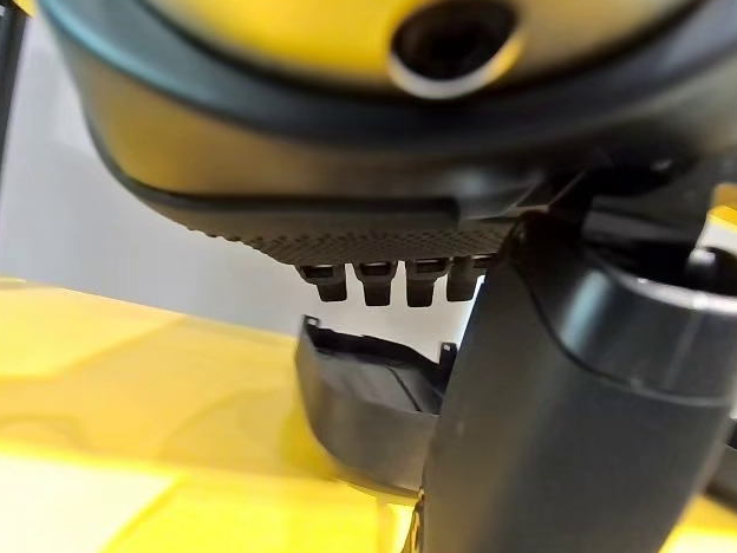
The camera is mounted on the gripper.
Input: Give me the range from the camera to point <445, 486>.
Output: ~0.076 metres
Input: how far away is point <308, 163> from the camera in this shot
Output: ~0.055 metres
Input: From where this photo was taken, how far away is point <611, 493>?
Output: ~0.056 metres
